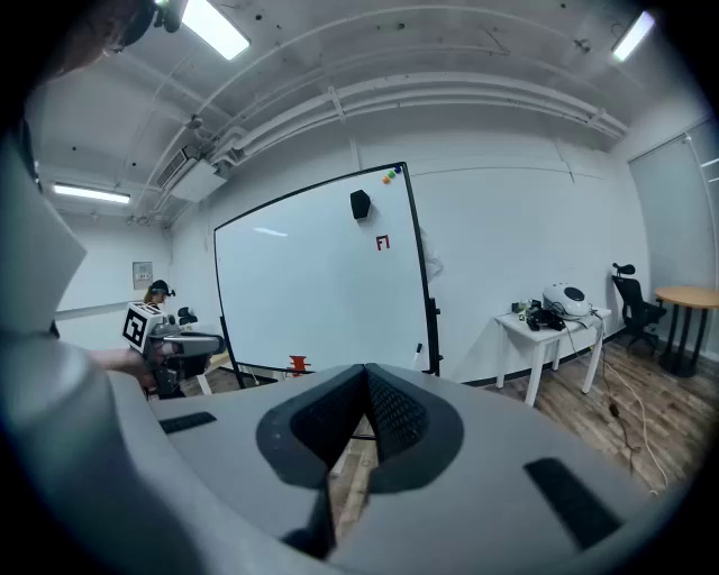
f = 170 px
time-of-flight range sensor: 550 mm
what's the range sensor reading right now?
550 mm

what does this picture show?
it's a wide fisheye view over a grey gripper in a white room, with a big whiteboard straight ahead.

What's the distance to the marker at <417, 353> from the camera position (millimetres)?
Approx. 653 millimetres

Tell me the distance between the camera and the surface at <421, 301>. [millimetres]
Approx. 653 millimetres

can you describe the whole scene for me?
a gripper with dark fingertips fills the bottom of the view, and a black-framed whiteboard stands behind it. to the right there's a small white table with some gear on it, a black office chair and a round wooden table on a wood-look floor. on the left someone's hand is by a device with a black and white marker pattern, and pipes and lights run along the white ceiling.

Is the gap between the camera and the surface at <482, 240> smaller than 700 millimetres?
No

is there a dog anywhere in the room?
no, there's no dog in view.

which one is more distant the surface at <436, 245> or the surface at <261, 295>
The surface at <436, 245>

